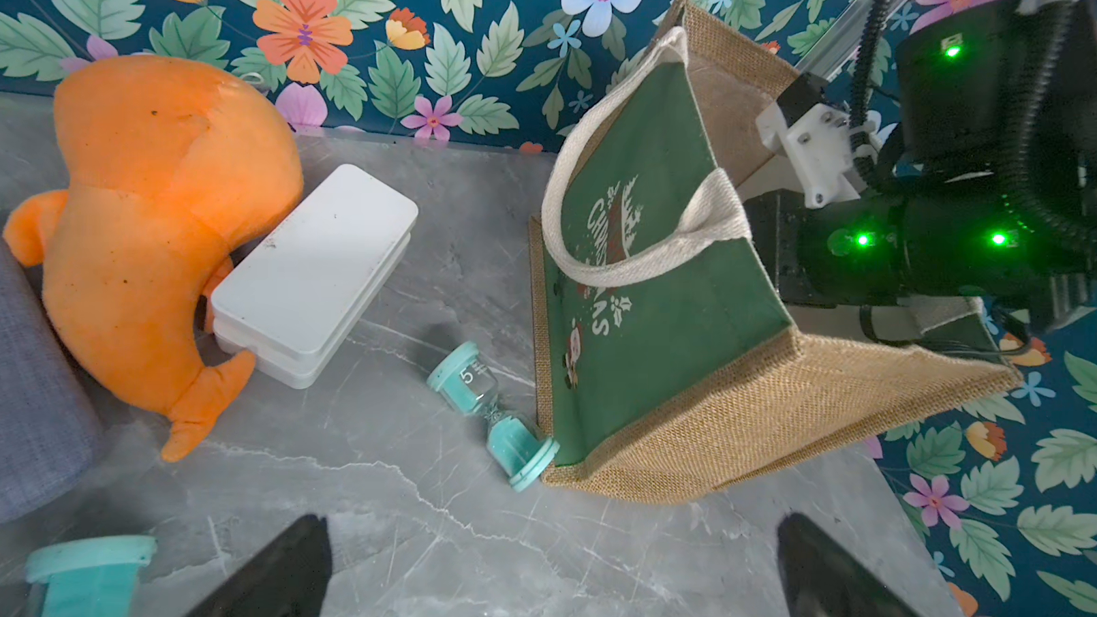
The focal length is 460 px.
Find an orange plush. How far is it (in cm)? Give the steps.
Pixel: (155, 205)
Edges: (98, 381), (215, 68)
Apparent size = √((215 - 98)² + (381 - 68)²) = 334 px
True size ≈ 17.9 cm
Depth = focal length · true size / apparent size = 460 · 17.9 / 334 = 24.7 cm
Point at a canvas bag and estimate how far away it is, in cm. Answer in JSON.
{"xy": [743, 405], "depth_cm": 25.4}
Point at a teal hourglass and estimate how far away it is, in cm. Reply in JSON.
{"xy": [491, 415], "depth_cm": 33.5}
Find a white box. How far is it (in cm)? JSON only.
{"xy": [314, 270], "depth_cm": 29.2}
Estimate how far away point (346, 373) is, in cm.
32.3
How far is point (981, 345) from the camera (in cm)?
27.1
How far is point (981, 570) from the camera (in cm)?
53.2
